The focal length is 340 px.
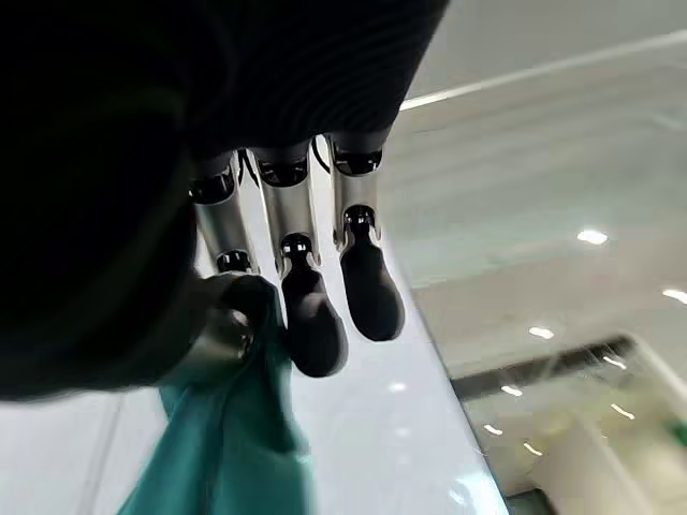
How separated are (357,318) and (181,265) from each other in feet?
0.24

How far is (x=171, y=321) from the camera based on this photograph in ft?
0.27

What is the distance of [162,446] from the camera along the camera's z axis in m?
0.09

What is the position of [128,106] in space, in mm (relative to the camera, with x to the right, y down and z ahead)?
(-35, -30, 60)

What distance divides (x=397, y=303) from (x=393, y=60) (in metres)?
0.08

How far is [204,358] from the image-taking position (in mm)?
89

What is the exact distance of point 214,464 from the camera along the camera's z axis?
0.284ft

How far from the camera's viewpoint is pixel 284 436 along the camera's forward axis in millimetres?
95

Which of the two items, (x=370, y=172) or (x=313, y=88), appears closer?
(x=313, y=88)

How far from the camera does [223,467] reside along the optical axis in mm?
88

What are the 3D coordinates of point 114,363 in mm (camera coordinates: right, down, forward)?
(-51, 21, 82)

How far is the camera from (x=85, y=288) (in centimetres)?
7.0

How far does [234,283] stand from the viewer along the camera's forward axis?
0.12 m

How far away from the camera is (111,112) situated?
59 millimetres

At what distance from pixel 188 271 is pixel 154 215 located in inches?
0.74

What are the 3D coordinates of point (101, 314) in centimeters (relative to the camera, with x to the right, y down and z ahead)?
(-4.9, 0.9, 7.5)

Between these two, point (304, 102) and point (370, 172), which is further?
point (370, 172)

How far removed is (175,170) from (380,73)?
0.05 meters

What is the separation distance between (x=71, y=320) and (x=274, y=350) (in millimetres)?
57

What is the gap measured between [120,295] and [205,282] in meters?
0.02

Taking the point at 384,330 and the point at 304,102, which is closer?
the point at 304,102
